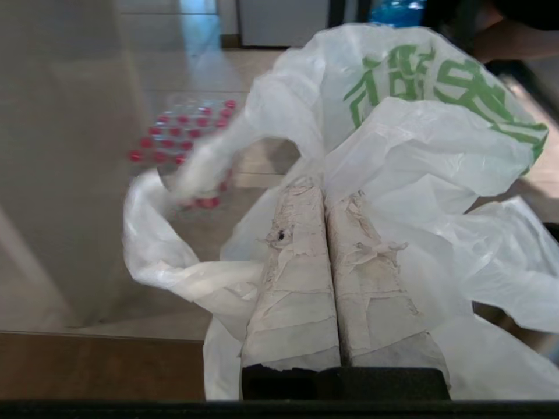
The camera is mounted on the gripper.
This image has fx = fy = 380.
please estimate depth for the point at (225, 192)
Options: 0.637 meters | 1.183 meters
1.183 meters
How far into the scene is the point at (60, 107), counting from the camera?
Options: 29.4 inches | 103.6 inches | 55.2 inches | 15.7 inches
29.4 inches
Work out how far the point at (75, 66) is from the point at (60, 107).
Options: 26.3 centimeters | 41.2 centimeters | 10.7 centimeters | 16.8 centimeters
10.7 centimeters
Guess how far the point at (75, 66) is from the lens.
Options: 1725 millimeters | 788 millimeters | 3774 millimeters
788 millimeters
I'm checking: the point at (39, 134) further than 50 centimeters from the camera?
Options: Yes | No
Yes
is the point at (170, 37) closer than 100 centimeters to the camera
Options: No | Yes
No
